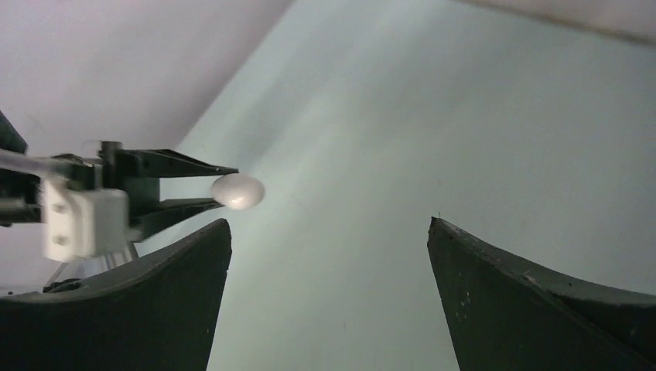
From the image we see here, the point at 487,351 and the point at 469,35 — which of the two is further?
the point at 469,35

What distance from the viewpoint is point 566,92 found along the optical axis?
38.1cm

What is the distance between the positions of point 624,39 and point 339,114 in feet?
1.184

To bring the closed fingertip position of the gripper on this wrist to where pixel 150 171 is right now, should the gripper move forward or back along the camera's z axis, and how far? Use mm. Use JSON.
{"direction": "forward", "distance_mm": 121}

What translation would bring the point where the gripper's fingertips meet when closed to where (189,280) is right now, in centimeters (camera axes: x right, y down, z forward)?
(-4.4, 1.2, -4.6)

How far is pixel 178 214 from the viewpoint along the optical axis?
305mm

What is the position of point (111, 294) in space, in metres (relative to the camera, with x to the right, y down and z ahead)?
(-0.045, 0.022, 0.068)

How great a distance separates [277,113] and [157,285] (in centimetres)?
55.6

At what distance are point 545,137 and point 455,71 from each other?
0.509 ft

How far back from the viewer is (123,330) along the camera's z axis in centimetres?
7.1

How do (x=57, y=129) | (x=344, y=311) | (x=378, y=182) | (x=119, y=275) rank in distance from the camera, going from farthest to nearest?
1. (x=57, y=129)
2. (x=378, y=182)
3. (x=344, y=311)
4. (x=119, y=275)

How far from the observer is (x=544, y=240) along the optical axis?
0.338 metres

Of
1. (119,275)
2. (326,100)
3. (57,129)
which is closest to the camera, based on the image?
(119,275)

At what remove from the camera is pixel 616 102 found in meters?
0.352

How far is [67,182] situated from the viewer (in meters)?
0.199

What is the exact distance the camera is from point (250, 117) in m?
0.649

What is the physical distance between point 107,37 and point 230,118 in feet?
0.847

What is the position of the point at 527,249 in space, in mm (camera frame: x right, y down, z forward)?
(205, 65, 343)

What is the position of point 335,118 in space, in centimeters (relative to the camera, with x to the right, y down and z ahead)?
(0.7, -11.1, 54.1)

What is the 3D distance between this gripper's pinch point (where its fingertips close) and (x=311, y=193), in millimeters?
360

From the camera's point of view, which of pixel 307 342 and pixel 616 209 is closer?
pixel 616 209

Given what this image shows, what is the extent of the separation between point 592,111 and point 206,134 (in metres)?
0.646

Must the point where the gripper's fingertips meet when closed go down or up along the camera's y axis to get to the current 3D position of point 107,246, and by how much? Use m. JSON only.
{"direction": "down", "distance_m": 0.020}

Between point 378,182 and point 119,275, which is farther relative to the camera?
point 378,182

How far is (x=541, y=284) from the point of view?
0.077 metres

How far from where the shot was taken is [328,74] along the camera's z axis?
587 mm

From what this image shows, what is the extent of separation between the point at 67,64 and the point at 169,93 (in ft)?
0.589
